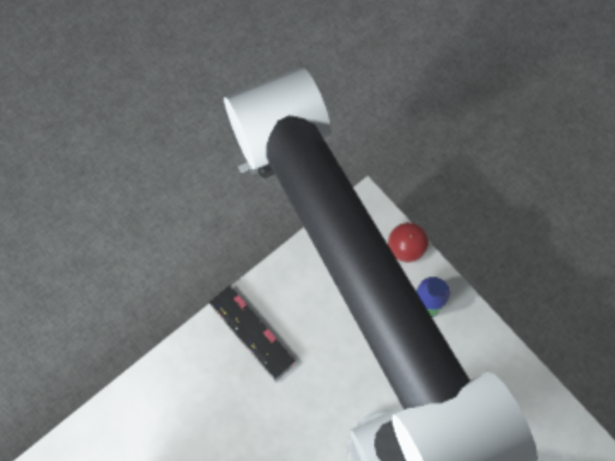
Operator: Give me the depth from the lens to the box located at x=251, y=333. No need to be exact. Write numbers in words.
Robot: One hundred forty-seven centimetres
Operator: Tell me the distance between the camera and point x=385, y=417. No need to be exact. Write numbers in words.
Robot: One hundred thirty-one centimetres
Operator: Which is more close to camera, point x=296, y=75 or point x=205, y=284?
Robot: Point x=296, y=75
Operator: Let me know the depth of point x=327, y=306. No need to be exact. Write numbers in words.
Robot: One hundred fifty-two centimetres
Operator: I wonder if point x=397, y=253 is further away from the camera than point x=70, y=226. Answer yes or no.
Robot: No
